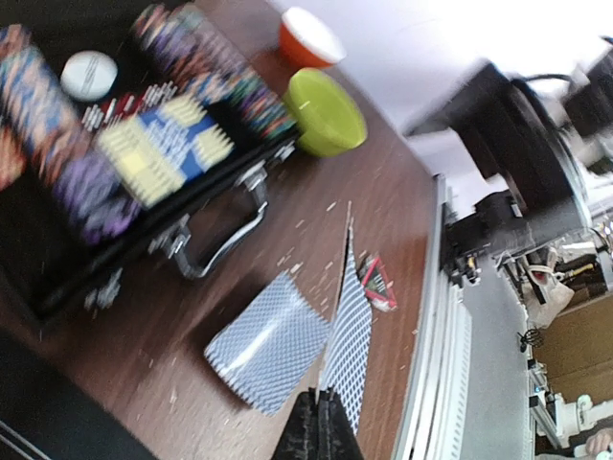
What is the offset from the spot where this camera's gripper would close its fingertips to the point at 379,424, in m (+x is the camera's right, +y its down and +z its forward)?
(0.061, 0.126, 0.179)

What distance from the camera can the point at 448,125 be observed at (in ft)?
0.64

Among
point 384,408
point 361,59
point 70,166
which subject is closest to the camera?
point 70,166

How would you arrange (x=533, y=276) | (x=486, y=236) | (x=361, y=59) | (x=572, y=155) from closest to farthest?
(x=572, y=155) → (x=486, y=236) → (x=361, y=59) → (x=533, y=276)

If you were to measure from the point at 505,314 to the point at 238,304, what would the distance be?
68.8 centimetres

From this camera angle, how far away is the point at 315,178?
0.36m

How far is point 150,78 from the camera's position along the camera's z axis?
238mm

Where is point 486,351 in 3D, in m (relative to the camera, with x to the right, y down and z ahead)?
(0.310, 0.204, 0.506)

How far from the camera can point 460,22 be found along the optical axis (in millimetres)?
491

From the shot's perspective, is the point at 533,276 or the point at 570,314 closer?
the point at 533,276

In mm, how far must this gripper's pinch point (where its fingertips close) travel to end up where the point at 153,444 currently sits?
129

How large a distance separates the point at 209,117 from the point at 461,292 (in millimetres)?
476

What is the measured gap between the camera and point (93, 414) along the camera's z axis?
0.13 m

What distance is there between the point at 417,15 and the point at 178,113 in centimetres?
54.4

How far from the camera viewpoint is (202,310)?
0.686 feet

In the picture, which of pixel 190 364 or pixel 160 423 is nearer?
pixel 160 423

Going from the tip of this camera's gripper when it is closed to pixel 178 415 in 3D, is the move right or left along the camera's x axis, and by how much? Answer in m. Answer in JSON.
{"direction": "left", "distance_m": 0.085}

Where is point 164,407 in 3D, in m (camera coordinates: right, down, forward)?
(-0.091, 0.102, 0.162)

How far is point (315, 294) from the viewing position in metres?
0.29

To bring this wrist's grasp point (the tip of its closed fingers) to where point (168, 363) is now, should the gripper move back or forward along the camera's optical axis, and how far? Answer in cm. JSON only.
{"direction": "forward", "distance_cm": 8.3}

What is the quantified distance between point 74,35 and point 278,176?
24.0 centimetres

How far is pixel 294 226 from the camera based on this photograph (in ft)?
1.01

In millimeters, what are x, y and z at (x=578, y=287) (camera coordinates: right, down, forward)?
(2271, 423, 2133)

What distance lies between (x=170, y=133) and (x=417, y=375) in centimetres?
35.1

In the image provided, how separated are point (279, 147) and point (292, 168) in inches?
2.27

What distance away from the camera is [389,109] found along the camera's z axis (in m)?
0.64

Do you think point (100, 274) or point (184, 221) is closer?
point (100, 274)
